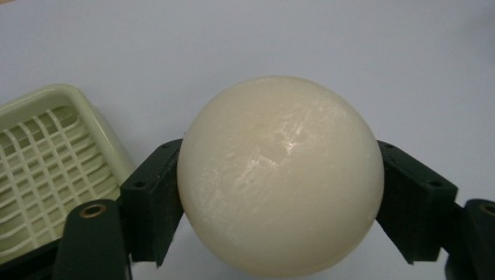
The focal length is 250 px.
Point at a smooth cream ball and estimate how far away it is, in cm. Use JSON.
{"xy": [280, 166], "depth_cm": 6.7}
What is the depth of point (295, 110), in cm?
7.3
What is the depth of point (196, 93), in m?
0.21
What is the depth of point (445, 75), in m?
0.23
